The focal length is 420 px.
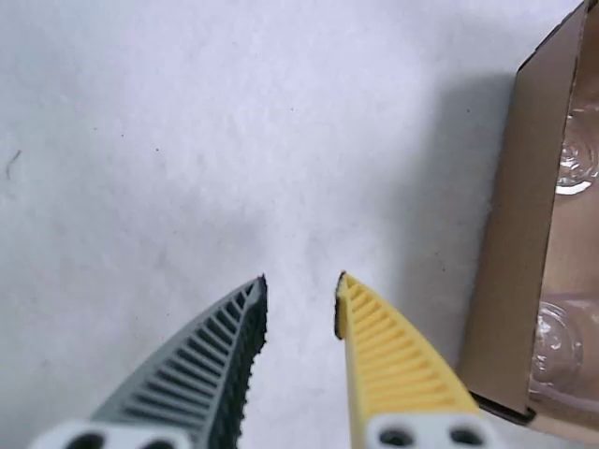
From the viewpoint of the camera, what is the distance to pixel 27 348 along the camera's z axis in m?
0.164

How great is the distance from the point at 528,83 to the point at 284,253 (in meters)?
0.124

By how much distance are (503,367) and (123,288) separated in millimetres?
142

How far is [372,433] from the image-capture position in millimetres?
74

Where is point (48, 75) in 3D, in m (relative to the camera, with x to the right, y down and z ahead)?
(-0.111, -0.067, 0.188)

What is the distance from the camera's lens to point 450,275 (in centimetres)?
17.6

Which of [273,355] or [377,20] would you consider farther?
[377,20]

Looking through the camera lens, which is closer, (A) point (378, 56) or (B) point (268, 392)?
(B) point (268, 392)

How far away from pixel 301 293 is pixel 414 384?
0.291 ft

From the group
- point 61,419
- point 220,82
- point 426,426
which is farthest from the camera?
point 220,82

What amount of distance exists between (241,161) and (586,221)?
149mm

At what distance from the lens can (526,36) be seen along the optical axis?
200 millimetres

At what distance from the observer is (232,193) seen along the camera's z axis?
18.0 cm

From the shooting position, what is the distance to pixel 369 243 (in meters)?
0.177

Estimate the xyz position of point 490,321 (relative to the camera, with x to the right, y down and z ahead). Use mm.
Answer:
(70, 35, 155)

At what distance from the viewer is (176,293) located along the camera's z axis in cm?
17.1

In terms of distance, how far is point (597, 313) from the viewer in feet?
0.562

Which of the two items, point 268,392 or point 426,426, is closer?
point 426,426

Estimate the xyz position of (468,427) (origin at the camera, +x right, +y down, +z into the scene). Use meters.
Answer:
(0.030, 0.036, 0.075)

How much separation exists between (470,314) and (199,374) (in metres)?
0.124

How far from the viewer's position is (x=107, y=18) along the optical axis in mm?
195

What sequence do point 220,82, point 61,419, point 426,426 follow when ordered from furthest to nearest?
1. point 220,82
2. point 61,419
3. point 426,426

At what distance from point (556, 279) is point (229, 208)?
0.453 ft
